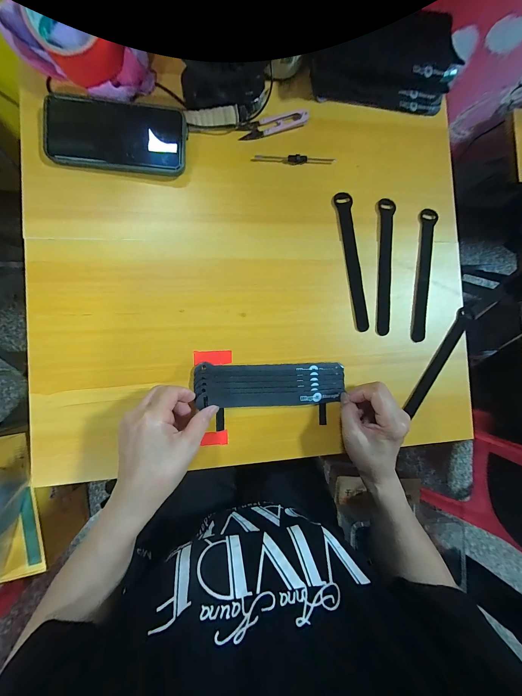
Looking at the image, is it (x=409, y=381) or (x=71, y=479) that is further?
(x=409, y=381)

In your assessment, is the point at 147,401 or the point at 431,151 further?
the point at 431,151

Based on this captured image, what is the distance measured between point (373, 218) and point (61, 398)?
47.6cm

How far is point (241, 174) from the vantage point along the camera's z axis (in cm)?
35.2

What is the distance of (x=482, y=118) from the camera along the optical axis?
49.6 cm

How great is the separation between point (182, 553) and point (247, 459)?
4.62 inches

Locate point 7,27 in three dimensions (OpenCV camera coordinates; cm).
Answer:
(-28.1, -35.5, 28.1)

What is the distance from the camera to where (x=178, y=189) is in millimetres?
345

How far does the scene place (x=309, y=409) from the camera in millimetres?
345

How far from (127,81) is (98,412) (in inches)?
16.28

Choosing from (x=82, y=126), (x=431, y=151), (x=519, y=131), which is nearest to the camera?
(x=431, y=151)

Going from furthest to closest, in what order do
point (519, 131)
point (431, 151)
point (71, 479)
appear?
point (519, 131) > point (431, 151) > point (71, 479)

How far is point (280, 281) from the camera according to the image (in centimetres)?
35.4

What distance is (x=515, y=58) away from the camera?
404 mm

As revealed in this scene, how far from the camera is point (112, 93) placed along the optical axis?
1.021 ft

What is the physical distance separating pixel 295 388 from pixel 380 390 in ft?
0.336

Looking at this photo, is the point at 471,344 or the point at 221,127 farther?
the point at 471,344

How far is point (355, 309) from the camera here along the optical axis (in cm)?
35.8

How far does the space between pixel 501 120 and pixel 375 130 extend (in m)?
0.348

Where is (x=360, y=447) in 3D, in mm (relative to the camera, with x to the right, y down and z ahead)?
(115, 115, 294)

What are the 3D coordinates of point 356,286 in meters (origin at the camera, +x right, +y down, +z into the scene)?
(0.135, -0.087, 0.359)

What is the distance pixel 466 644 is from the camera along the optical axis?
0.334 meters

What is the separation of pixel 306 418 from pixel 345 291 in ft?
0.606
